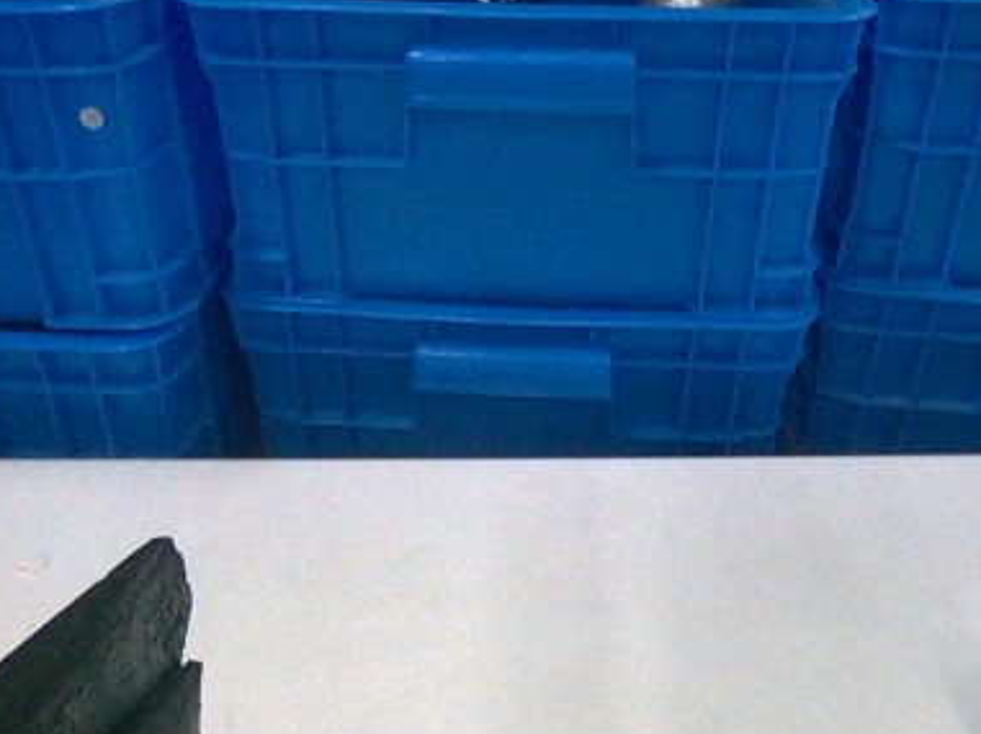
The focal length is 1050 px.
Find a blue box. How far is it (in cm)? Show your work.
Pixel: (585, 148)
Edge pixels: (215, 82), (838, 95)
Size in the image = √((838 − 215)² + (95 − 82)²) = 623 px
True size ≈ 28.5 cm
Distance = focal length × true size ÷ size in the image = 1050 × 28.5 ÷ 623 = 48.0 cm
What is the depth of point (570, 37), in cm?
45.3
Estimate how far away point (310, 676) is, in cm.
39.8
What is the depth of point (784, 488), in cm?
49.5
